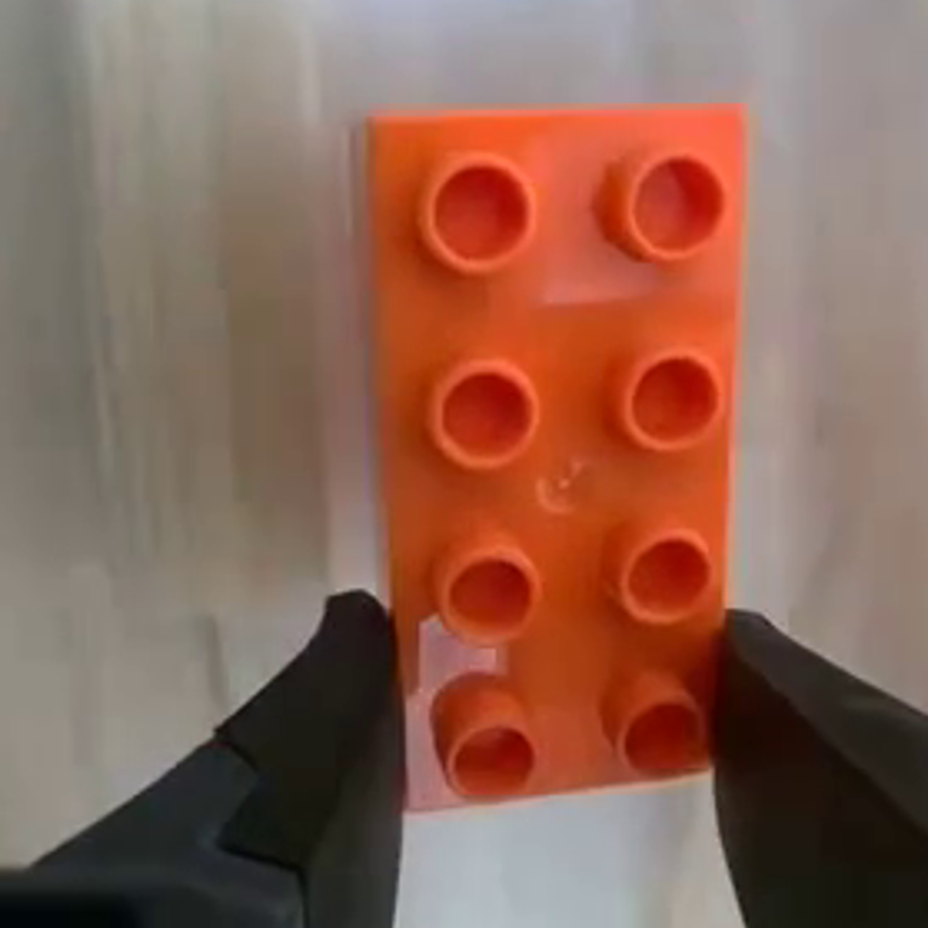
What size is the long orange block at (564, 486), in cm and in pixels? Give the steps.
Real span ~ 6.0 cm
Edges: (554, 110), (572, 785)
Span in pixels = sqrt((572 - 554)**2 + (785 - 110)**2) = 675 px
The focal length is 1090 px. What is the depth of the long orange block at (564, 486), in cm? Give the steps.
Distance from the camera = focal length * real span / span in pixels = 1090 * 6.0 / 675 = 9.7 cm
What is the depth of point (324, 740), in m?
0.075
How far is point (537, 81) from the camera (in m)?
0.129
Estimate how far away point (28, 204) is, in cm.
12.5
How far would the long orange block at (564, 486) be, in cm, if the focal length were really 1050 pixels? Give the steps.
Distance from the camera = focal length * real span / span in pixels = 1050 * 6.0 / 675 = 9.3 cm
